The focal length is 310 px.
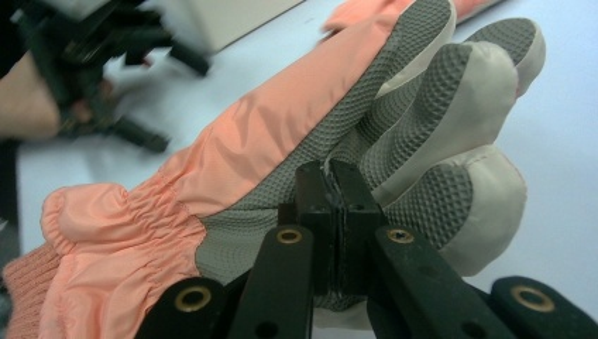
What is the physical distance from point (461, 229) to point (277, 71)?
25.4 cm

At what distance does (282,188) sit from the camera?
0.13m

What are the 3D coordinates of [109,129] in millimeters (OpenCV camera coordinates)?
(-144, -30, 232)

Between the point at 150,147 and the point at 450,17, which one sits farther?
the point at 150,147

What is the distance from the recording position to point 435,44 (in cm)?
11.4

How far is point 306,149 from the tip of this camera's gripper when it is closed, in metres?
0.02

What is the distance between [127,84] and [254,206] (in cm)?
28.0

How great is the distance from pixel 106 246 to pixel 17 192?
0.605 ft

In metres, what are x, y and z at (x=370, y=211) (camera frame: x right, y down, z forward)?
(0.018, 0.011, 0.077)

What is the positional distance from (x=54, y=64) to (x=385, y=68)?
9.38 inches

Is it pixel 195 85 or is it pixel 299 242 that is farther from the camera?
pixel 195 85

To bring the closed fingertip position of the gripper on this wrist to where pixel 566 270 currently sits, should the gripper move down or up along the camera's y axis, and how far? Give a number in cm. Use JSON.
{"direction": "down", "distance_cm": 4.5}

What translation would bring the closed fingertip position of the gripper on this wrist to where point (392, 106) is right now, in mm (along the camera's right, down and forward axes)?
(28, -31, 8)

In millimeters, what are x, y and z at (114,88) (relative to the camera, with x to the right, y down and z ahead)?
(-200, -88, 332)

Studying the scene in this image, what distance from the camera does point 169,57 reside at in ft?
0.97

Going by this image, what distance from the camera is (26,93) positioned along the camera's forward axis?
9.47 inches

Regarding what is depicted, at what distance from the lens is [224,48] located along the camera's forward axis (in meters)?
0.33

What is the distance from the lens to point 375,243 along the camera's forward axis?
70 mm

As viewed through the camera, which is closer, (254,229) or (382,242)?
(382,242)

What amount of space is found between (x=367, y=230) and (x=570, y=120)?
212 millimetres

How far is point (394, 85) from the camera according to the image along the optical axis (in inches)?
4.86

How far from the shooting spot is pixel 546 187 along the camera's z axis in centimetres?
18.2

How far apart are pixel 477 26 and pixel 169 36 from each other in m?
0.28

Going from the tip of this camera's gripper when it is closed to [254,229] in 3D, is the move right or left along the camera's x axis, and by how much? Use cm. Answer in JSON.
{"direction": "left", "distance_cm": 2.9}

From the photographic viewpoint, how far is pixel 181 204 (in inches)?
6.38

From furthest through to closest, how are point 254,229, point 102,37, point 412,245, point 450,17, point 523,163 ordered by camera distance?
point 102,37 > point 523,163 > point 254,229 > point 450,17 > point 412,245

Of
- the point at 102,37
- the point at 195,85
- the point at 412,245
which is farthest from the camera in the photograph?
the point at 195,85
